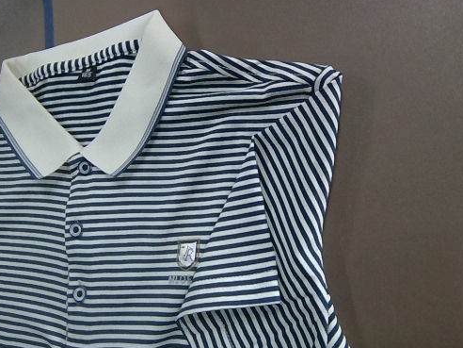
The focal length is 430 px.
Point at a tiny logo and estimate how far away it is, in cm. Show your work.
Pixel: (186, 247)
Opposite edges: (186, 269), (188, 241)
Size in the image = sqrt((188 - 186)^2 + (269 - 241)^2) = 28 px
Real size ≈ 2.0 cm
Distance from the camera = focal length * real size / size in the image = 430 * 2.0 / 28 = 30.7 cm
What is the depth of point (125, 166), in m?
0.333
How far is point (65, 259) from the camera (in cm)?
34.5
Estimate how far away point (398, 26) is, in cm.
29.6
